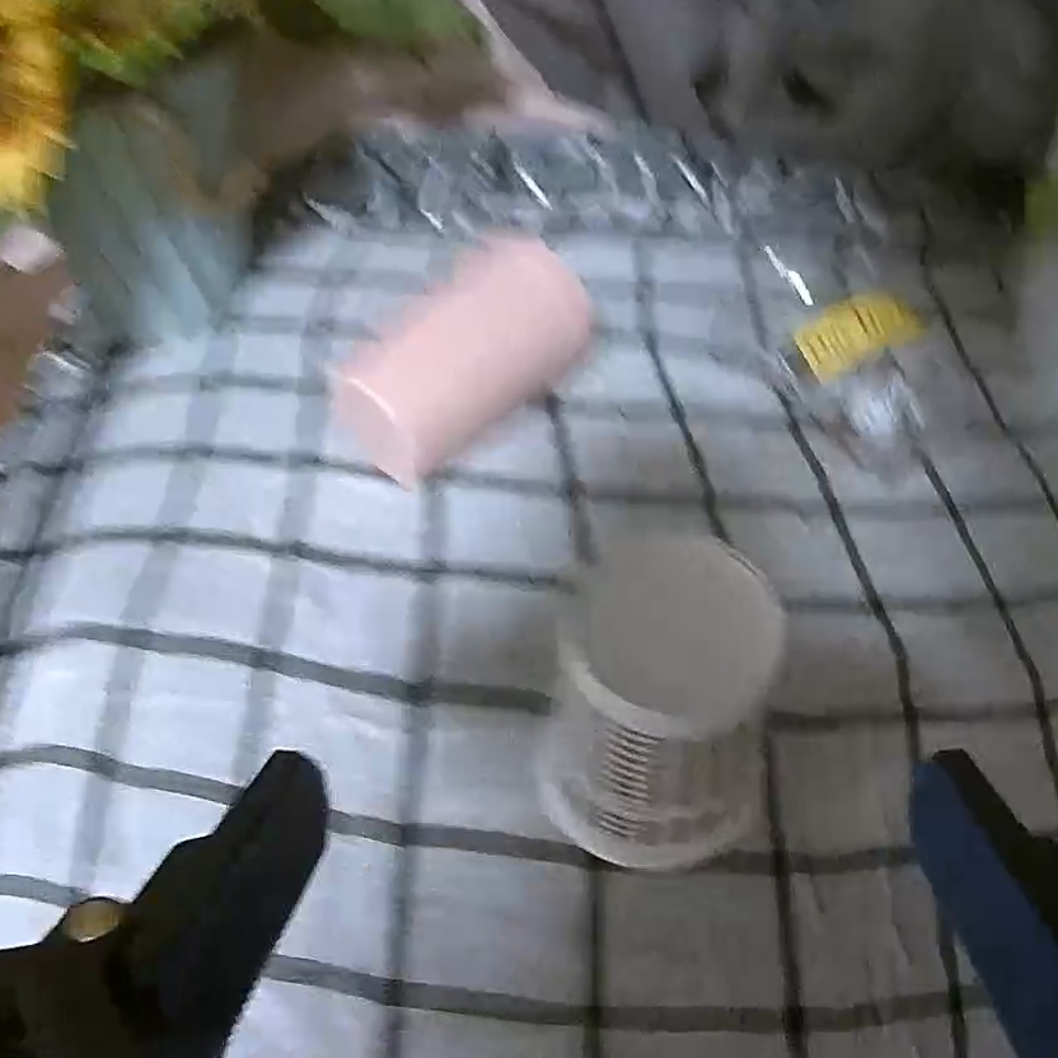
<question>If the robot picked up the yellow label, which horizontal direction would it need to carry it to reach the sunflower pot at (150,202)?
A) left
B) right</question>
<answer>A</answer>
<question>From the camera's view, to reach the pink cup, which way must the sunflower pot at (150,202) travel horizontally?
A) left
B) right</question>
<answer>B</answer>
